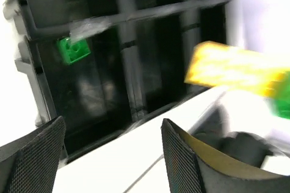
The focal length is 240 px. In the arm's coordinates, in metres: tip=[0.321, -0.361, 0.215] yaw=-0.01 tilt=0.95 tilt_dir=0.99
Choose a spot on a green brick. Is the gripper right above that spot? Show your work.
Green brick: pixel (74, 50)
Spot straight below the gripper: (44, 97)
Error right in the image ≈ 0.060 m
Error up in the image ≈ 0.051 m
Image right, in the arm's axes = (cos(yaw), sin(yaw)) = (cos(-0.01), sin(-0.01)) = (1.000, -0.010)
Image up, in the arm's axes = (-sin(yaw), cos(yaw)) = (0.010, 1.000)
Move = error right * image right + error up * image up = 0.060 * (1.000, -0.010) + 0.051 * (0.010, 1.000) = (0.061, 0.050) m
Target = tip + move = (0.321, -0.361) + (0.061, 0.050) = (0.382, -0.311) m
Length of the move = sqrt(0.061^2 + 0.050^2) = 0.079 m
Lined up (within 0.02 m)? 0.079 >= 0.02, so no
